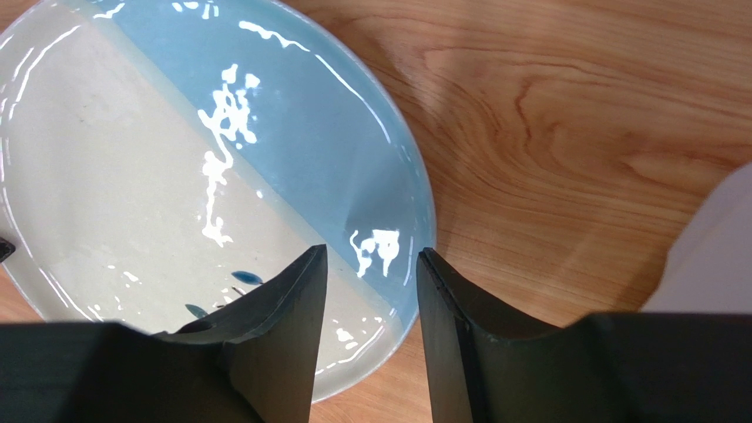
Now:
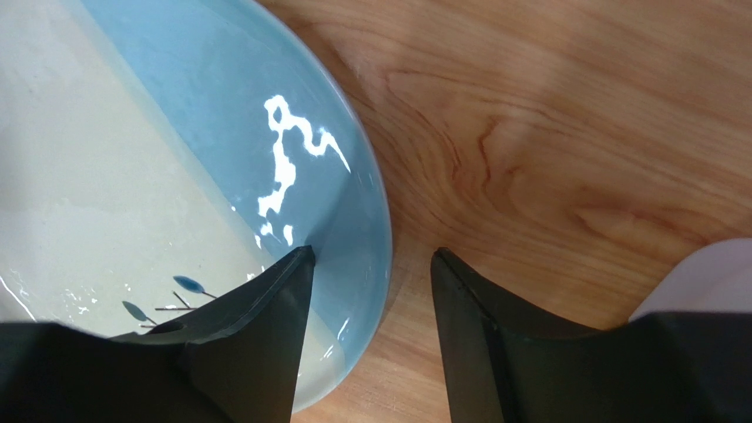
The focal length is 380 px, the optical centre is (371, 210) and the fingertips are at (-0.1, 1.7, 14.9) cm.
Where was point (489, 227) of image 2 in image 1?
[534, 184]
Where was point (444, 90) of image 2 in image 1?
[477, 60]
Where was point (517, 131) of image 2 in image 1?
[553, 89]
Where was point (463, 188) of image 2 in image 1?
[506, 149]
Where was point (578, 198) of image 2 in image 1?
[623, 146]
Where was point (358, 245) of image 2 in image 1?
[402, 218]
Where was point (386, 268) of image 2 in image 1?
[431, 238]
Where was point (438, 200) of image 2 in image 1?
[482, 164]
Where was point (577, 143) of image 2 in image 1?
[615, 91]
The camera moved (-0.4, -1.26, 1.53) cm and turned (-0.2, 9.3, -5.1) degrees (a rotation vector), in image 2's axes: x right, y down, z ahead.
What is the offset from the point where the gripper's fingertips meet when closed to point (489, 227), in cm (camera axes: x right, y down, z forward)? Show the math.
Same point in image 1: (534, 184)
Lens distortion: small
Without the rotation = (534, 184) rotated by (0.2, -9.3, 5.1) degrees = (467, 195)
Parallax in y = 195 - 227 = -32 px
Pixels from centre = 195 - 210 = -15 px
Depth = (focal length · move down - pixels from centre · move ahead) / parallax = (380 · (-1.26) - (-15) · 1.53) / (-32) = (-478.8 - (-22.95)) / (-32) = -455.85 / (-32) = 14.2 cm
Right of the camera = (x - centre x) · depth / focal length = (489 - 371) · 14.2 / 380 = 4.4 cm
Down from the camera = (y - centre y) · depth / focal length = (227 - 210) · 14.2 / 380 = 0.6 cm
From the fingertips = (right, down, depth) - fingertips = (4.4, 0.6, 14.2) - (-0.1, 1.7, 14.9) = (4.5, -1.1, -0.7) cm
If I closed now, would that point be between the fingertips? maybe
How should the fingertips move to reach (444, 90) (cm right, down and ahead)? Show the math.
Same point in image 1: (477, 60)
Lens distortion: small
Without the rotation = (477, 60) rotated by (0.2, -9.3, 5.1) degrees = (425, 71)
Parallax in x = 425 - 444 = -19 px
Pixels from centre = 425 - 371 = 54 px
Depth = (focal length · move right - pixels from centre · move ahead) / parallax = (380 · (-0.4) - 54 · 1.53) / (-19) = (-152 - 82.62) / (-19) = -234.62 / (-19) = 12.3 cm
Right of the camera = (x - centre x) · depth / focal length = (444 - 371) · 12.3 / 380 = 2.4 cm
Down from the camera = (y - centre y) · depth / focal length = (90 - 210) · 12.3 / 380 = -3.9 cm
From the fingertips = (right, down, depth) - fingertips = (2.4, -3.9, 12.3) - (-0.1, 1.7, 14.9) = (2.5, -5.6, -2.6) cm
If I closed now, would that point be between the fingertips? no
